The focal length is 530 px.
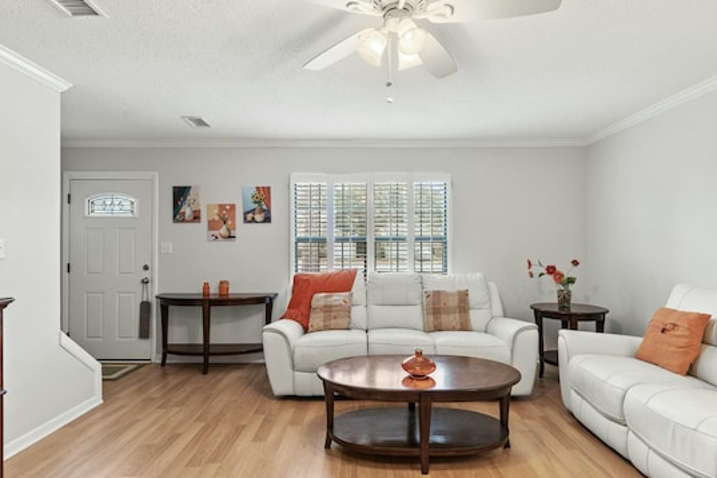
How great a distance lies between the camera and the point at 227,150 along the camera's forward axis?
226 inches

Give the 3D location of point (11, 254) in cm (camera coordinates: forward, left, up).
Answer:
(318, 211, -9)

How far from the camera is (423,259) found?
5688mm

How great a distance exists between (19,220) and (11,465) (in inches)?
56.6

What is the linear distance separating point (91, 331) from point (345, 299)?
9.40ft

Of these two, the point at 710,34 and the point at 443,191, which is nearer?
the point at 710,34

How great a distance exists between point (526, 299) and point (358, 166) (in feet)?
7.62

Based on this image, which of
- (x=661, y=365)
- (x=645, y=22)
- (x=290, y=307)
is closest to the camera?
(x=645, y=22)

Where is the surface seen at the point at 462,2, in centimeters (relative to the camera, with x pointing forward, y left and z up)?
(212, -42, 94)

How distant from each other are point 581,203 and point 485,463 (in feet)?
12.0

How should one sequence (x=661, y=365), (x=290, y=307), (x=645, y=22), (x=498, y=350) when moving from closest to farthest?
(x=645, y=22) < (x=661, y=365) < (x=498, y=350) < (x=290, y=307)

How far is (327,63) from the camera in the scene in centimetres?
275

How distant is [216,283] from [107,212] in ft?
4.63

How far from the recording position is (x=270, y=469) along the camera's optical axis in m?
2.89

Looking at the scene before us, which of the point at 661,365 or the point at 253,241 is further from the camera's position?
the point at 253,241

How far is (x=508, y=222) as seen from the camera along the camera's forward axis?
225 inches

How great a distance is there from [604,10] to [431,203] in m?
3.21

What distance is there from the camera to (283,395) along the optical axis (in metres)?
4.31

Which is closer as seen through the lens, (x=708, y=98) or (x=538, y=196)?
(x=708, y=98)

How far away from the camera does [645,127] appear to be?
4.56 m

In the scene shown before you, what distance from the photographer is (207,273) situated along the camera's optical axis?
5.70m

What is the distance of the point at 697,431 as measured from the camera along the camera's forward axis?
2284 millimetres

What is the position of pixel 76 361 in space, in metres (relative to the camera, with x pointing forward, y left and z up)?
(3.82, 2.06, -0.90)
